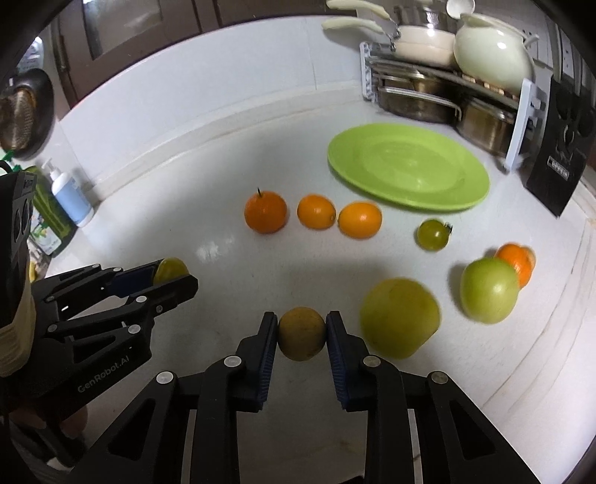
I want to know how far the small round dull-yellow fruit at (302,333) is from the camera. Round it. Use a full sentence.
The estimated depth of the small round dull-yellow fruit at (302,333) from the camera is 0.10 m.
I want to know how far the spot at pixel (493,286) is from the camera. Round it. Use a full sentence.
The estimated depth of the spot at pixel (493,286) from the camera is 0.11 m.
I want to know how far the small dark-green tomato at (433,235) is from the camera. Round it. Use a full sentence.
The estimated depth of the small dark-green tomato at (433,235) from the camera is 0.17 m.
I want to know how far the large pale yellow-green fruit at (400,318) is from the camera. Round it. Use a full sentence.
The estimated depth of the large pale yellow-green fruit at (400,318) from the camera is 0.11 m.
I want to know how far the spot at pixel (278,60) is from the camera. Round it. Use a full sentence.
The estimated depth of the spot at pixel (278,60) from the camera is 0.35 m.
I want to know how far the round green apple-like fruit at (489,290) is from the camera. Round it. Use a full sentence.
The estimated depth of the round green apple-like fruit at (489,290) from the camera is 0.11 m.
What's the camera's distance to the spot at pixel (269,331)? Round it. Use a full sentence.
The scene depth at the spot at pixel (269,331) is 0.10 m.
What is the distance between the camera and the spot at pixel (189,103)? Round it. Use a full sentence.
In this image, the depth of the spot at pixel (189,103) is roughly 0.35 m.
